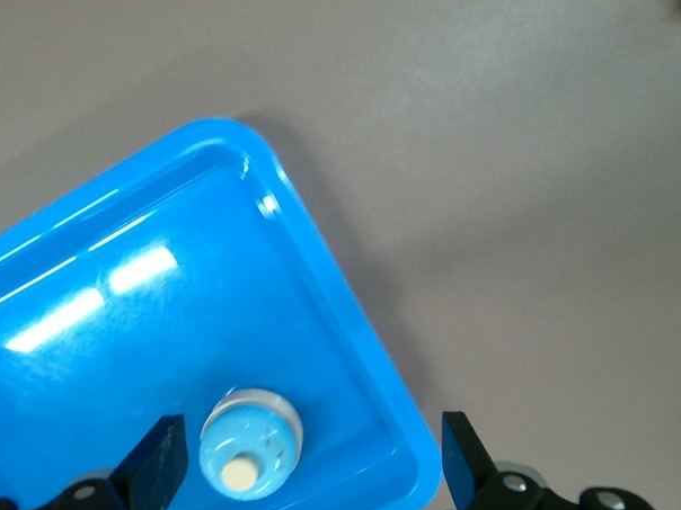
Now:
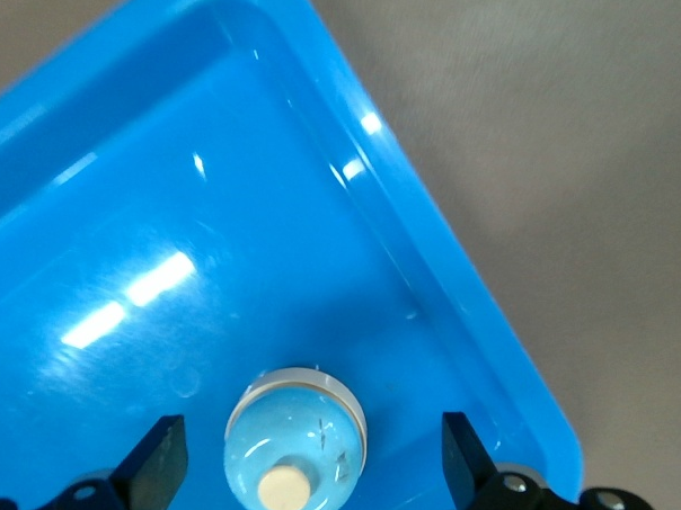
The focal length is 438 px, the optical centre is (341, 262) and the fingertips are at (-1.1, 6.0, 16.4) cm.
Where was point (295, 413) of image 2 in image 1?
[251, 423]
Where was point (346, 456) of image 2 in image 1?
[284, 453]
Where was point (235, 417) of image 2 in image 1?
[209, 422]
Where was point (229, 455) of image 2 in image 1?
[203, 449]
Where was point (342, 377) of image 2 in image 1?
[287, 396]
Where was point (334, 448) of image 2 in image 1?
[275, 448]
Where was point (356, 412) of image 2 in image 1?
[295, 422]
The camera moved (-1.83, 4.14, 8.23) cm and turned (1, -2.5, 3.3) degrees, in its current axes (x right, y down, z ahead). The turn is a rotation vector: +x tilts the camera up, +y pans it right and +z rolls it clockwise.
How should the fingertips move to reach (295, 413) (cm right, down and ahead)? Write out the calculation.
Match in image 1: (251, 423)
Lens distortion: small
Corrected for the turn = (251, 423) rotated by (-1, 2.5, -3.3) degrees = (280, 435)
Shift in y = 435 − 413 = 22 px
Pixels from centre = 435 − 262 = 173 px
Depth = (focal length × move down − pixels from centre × move ahead) ÷ shift = (438 × 4.14 − 173 × 8.23) ÷ 22 = (1813.32 − 1423.79) ÷ 22 = 389.53 ÷ 22 = 17.7 cm
Right of the camera = (x − centre x) × depth ÷ focal length = (295 − 341) × 17.7 ÷ 438 = -1.9 cm
Down from the camera = (y − centre y) × depth ÷ focal length = (413 − 262) × 17.7 ÷ 438 = 6.1 cm
From the fingertips = (right, down, depth) − fingertips = (-1.9, 6.1, 17.7) − (-1.1, 6.0, 16.4) = (-0.8, 0.1, 1.3) cm
Would closing now pinch that exact spot? maybe
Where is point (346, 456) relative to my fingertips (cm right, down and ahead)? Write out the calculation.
Match in image 1: (284, 453)
Lens distortion: small
Corrected for the turn = (284, 453) rotated by (-1, 2.5, -3.3) degrees = (314, 464)
Shift in x = 314 − 346 = -32 px
Pixels from centre = 314 − 341 = -27 px
Depth = (focal length × move right − pixels from centre × move ahead) ÷ shift = (438 × (-1.83) − (-27) × 8.23) ÷ (-32) = (-801.54 − (-222.21)) ÷ (-32) = -579.33 ÷ (-32) = 18.1 cm
Right of the camera = (x − centre x) × depth ÷ focal length = (346 − 341) × 18.1 ÷ 438 = 0.2 cm
Down from the camera = (y − centre y) × depth ÷ focal length = (456 − 262) × 18.1 ÷ 438 = 8.0 cm
From the fingertips = (right, down, depth) − fingertips = (0.2, 8.0, 18.1) − (-1.1, 6.0, 16.4) = (1.3, 2.0, 1.7) cm
Would closing now pinch that exact spot? no
